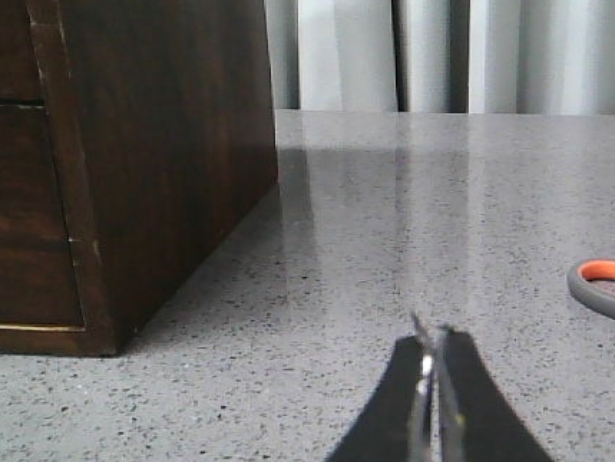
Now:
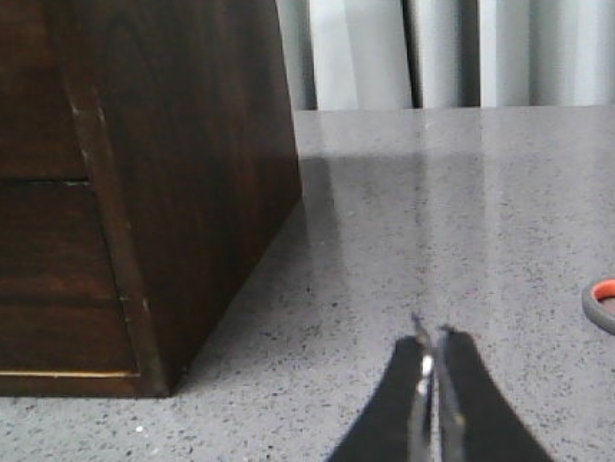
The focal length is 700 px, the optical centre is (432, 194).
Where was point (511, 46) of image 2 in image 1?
[499, 53]
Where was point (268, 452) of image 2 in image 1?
[220, 412]
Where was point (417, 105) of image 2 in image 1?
[403, 109]
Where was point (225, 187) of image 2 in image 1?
[195, 147]
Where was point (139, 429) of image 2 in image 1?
[79, 386]
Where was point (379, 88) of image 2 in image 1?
[364, 90]
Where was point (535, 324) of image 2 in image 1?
[518, 302]
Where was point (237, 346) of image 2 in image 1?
[196, 312]
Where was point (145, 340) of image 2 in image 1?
[93, 289]
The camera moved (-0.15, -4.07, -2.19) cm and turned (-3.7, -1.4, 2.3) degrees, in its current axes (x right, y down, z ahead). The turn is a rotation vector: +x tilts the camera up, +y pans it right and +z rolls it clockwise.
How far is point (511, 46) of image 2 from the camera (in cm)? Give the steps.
Same point in image 1: (499, 53)
Lens distortion: small
With the camera's turn undone = (499, 53) rotated by (3.7, 1.4, -2.3) degrees = (511, 2)
Disparity in y = 2 - 46 = -44 px
Pixels from centre = 2 - 194 = -192 px
Depth = (focal length * move down - pixels from centre * move ahead) / disparity = (700 * (-4.07) - (-192) * (-2.19)) / (-44) = (-2849 - 420.48) / (-44) = -3269.48 / (-44) = 74.3 cm
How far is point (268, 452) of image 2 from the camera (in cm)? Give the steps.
Same point in image 1: (220, 412)
Lens distortion: small
With the camera's turn undone = (220, 412) rotated by (3.7, 1.4, -2.3) degrees = (250, 370)
Disparity in y = 370 - 452 = -82 px
Pixels from centre = 370 - 194 = 176 px
Depth = (focal length * move down - pixels from centre * move ahead) / disparity = (700 * (-4.07) - 176 * (-2.19)) / (-82) = (-2849 - (-385.44)) / (-82) = -2463.56 / (-82) = 30.0 cm
